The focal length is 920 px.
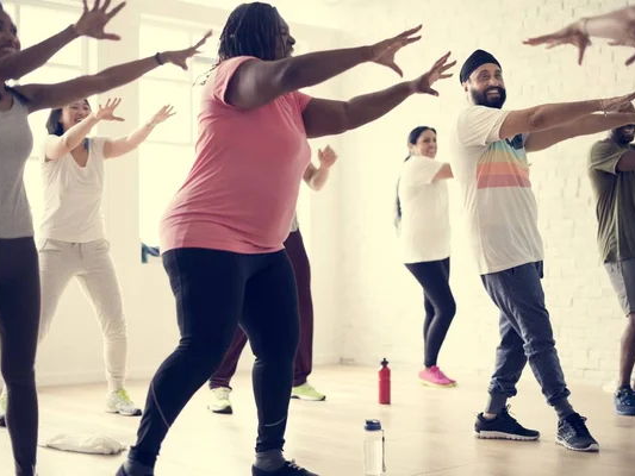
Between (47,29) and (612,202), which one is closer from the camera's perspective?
(612,202)

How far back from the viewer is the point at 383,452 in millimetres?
3349

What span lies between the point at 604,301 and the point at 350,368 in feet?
7.43

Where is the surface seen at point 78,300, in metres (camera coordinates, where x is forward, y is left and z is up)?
(6.43, 1.67, -0.44)

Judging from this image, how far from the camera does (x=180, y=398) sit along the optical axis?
245 centimetres

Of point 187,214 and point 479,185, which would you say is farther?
point 479,185

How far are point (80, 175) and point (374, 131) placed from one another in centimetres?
354

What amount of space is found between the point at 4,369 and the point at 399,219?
13.2 feet

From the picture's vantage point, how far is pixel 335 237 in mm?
7971

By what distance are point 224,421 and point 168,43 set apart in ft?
12.6

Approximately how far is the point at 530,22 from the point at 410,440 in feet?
12.1

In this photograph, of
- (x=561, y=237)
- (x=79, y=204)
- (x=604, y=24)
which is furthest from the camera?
(x=561, y=237)

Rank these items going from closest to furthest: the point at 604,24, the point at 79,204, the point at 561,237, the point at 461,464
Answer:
the point at 604,24 < the point at 461,464 < the point at 79,204 < the point at 561,237

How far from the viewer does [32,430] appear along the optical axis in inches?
106

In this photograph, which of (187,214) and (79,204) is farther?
(79,204)

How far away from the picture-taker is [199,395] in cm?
549

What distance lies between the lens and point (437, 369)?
19.7ft

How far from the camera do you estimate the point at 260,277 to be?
2.70 metres

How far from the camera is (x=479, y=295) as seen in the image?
6801 mm

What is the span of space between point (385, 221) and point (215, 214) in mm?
5178

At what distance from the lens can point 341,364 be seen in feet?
25.5

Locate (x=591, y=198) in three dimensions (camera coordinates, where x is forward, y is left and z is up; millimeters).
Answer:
(6073, -1824, 266)

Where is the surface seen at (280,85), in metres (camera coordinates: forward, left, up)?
(2.32, 0.09, 0.39)
